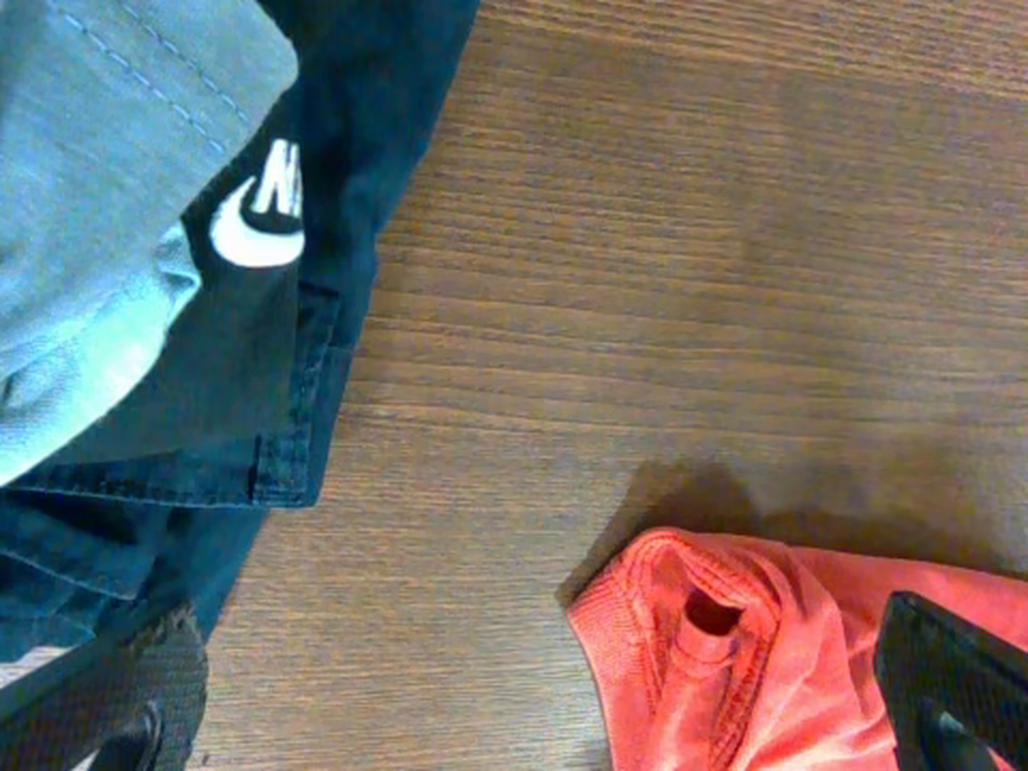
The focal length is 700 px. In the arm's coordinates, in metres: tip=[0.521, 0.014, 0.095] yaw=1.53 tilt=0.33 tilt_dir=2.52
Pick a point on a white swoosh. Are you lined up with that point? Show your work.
White swoosh: pixel (251, 247)
Where the gripper would land: (473, 443)
Gap right in the image ≈ -0.045 m
Gap up in the image ≈ 0.052 m
Image right, in the arm's axes = (cos(yaw), sin(yaw)) = (cos(1.53), sin(1.53)) = (0.041, 0.999)
Image up, in the arm's axes = (-sin(yaw), cos(yaw)) = (-0.999, 0.041)
Move = gap right * image right + gap up * image up = -0.045 * (0.041, 0.999) + 0.052 * (-0.999, 0.041) = (-0.054, -0.043) m
Goal = tip + move = (0.521, 0.014) + (-0.054, -0.043) = (0.467, -0.029) m
Length of the move = sqrt((-0.054)^2 + (-0.043)^2) = 0.069 m
Lined up (within 0.02 m)? 0.069 >= 0.02, so no
